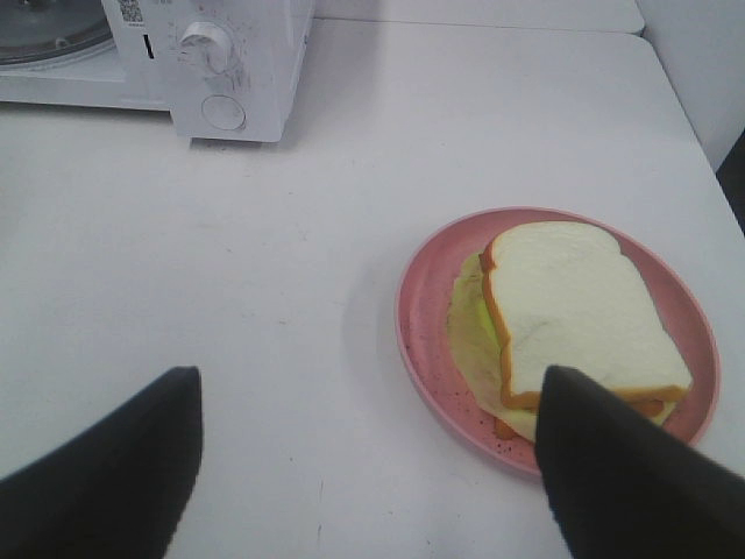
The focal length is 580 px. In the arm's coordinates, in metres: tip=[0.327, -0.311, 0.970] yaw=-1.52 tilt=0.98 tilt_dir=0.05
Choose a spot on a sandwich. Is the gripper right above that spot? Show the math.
Sandwich: at (576, 322)
Spot straight below the gripper: below the picture
Offset right in the picture ≈ 0.133 m
Offset up in the picture ≈ 0.129 m
Picture right, in the arm's axes = (cos(yaw), sin(yaw)) = (cos(-1.52), sin(-1.52)) = (0.051, -0.999)
Picture up, in the arm's axes = (-sin(yaw), cos(yaw)) = (0.999, 0.051)
Move = offset right * picture right + offset up * picture up = 0.133 * (0.051, -0.999) + 0.129 * (0.999, 0.051) = (0.136, -0.126) m
Goal = tip + move = (0.327, -0.311) + (0.136, -0.126) = (0.463, -0.437) m
Distance to move = sqrt(0.136^2 + (-0.126)^2) = 0.185 m
Lined up (within 0.02 m)? 0.185 >= 0.02, so no
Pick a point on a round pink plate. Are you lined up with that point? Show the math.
Round pink plate: at (425, 309)
Spot straight below the gripper: below the picture
Offset right in the picture ≈ 0.048 m
Offset up in the picture ≈ 0.166 m
Picture right, in the arm's axes = (cos(yaw), sin(yaw)) = (cos(-1.52), sin(-1.52)) = (0.051, -0.999)
Picture up, in the arm's axes = (-sin(yaw), cos(yaw)) = (0.999, 0.051)
Move = offset right * picture right + offset up * picture up = 0.048 * (0.051, -0.999) + 0.166 * (0.999, 0.051) = (0.168, -0.039) m
Goal = tip + move = (0.327, -0.311) + (0.168, -0.039) = (0.495, -0.350) m
Distance to move = sqrt(0.168^2 + (-0.039)^2) = 0.172 m
Lined up (within 0.02 m)? 0.172 >= 0.02, so no
